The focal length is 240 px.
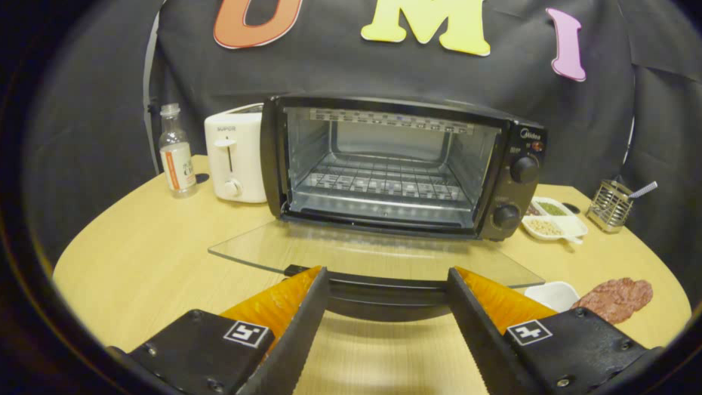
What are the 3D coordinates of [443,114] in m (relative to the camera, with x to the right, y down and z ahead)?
(0.095, -0.099, 0.227)

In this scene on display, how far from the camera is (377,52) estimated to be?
0.498 meters

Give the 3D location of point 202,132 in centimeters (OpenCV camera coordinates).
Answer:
(-46.7, -21.0, 61.8)

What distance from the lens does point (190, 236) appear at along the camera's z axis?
29.2 cm

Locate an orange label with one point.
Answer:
(177, 153)

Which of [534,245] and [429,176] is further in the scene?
[429,176]

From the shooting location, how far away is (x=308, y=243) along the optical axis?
1.008ft

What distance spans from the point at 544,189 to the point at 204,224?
0.776m

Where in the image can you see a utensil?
(609, 204)

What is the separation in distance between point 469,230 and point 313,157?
0.873 feet

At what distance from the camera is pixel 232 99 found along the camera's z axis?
56.6 cm

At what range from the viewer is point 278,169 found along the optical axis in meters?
0.286

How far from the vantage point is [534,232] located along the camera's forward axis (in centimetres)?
31.1

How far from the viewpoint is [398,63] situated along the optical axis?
0.508 metres

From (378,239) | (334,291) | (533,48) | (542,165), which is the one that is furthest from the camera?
(533,48)

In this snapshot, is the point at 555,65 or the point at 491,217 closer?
the point at 491,217

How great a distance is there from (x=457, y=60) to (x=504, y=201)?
475mm

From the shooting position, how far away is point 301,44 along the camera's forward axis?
0.494 metres

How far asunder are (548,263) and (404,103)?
325mm
